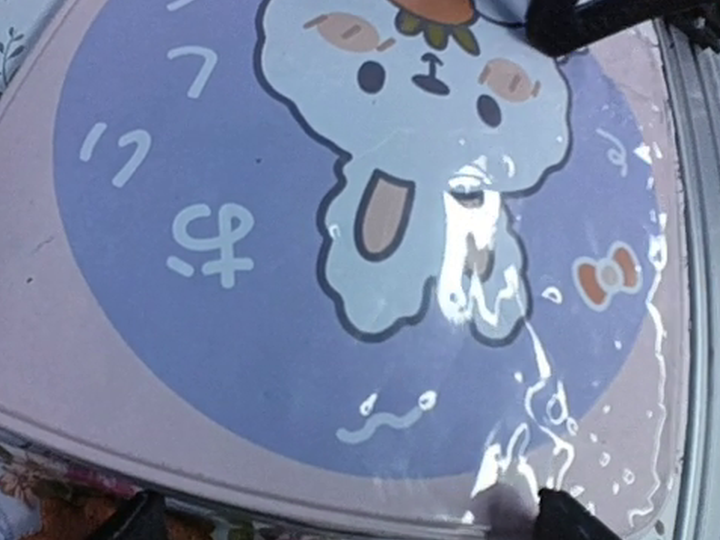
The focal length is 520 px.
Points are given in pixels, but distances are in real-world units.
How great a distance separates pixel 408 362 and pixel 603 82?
114 millimetres

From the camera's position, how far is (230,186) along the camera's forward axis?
97 mm

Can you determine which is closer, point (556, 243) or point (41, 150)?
point (41, 150)

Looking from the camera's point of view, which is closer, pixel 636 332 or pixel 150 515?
pixel 150 515

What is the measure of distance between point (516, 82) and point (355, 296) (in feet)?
0.258

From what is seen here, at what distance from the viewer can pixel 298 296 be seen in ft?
0.314

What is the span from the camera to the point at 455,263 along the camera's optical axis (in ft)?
0.358

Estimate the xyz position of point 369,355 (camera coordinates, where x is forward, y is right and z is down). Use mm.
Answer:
(97, 2, 16)

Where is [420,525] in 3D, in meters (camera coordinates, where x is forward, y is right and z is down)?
(0.092, 0.012, 0.050)

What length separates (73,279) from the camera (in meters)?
0.083

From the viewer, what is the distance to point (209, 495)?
0.082m

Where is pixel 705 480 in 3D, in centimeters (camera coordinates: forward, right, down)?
(20.6, 17.5, 10.7)

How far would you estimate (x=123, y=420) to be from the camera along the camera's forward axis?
0.261 ft

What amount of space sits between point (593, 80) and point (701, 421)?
0.595 feet

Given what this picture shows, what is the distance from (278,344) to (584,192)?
9.0cm

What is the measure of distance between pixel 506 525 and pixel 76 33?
0.144m

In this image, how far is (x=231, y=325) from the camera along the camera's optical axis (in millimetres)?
90

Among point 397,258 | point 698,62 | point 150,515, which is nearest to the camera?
point 150,515

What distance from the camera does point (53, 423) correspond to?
75 mm

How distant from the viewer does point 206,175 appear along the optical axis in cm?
9.6

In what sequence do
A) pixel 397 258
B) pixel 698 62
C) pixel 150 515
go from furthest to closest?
pixel 698 62, pixel 397 258, pixel 150 515

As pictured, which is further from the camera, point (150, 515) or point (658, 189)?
point (658, 189)

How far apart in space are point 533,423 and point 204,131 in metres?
0.093
